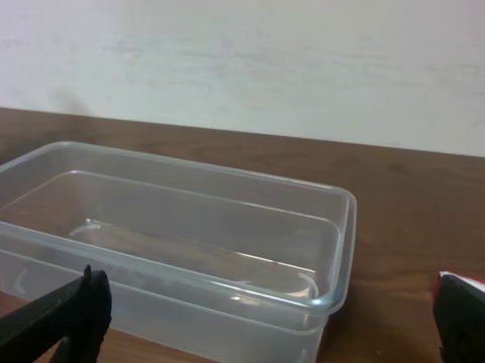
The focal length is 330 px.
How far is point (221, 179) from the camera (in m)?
0.31
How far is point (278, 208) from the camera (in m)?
0.31
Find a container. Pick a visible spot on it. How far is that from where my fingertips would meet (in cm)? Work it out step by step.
Where the fingertips would meet: at (271, 300), depth ≈ 9.5 cm
Container: at (219, 242), depth ≈ 34.7 cm
Forward = object depth − fingertip depth = 34.7 − 9.5 = 25.2 cm
Right of the fingertips ≈ -5.5 cm
Down from the fingertips ≈ 3.1 cm
Distance = √(forward² + right² + down²) = √(25.2² + (-5.5)² + 3.1²) = 26.0 cm
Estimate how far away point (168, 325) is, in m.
0.24
